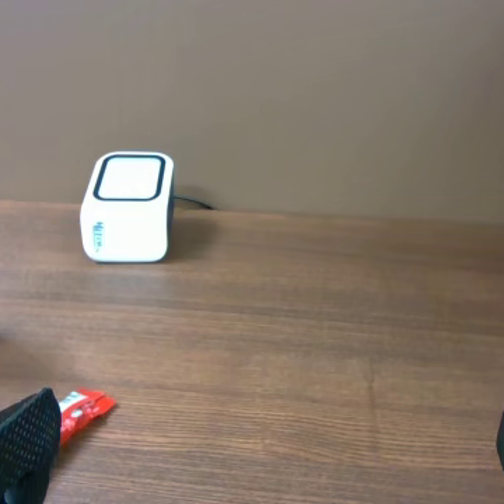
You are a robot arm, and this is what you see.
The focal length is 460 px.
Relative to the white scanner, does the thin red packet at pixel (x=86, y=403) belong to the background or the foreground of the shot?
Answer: The foreground.
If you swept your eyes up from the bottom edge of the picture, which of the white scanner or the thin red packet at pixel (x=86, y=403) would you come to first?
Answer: The thin red packet.
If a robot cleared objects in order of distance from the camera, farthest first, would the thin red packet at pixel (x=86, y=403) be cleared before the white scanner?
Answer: No.
